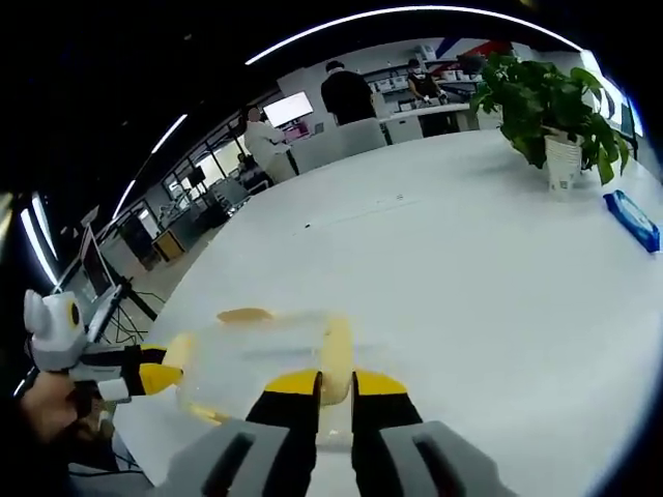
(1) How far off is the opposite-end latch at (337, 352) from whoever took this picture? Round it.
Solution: Approx. 0.13 meters
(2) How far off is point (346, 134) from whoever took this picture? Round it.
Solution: Approx. 0.86 meters
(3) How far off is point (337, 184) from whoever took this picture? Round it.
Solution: Approx. 0.65 meters
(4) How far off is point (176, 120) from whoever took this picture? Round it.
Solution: Approx. 2.50 meters
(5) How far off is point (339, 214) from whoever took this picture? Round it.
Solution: Approx. 0.47 meters
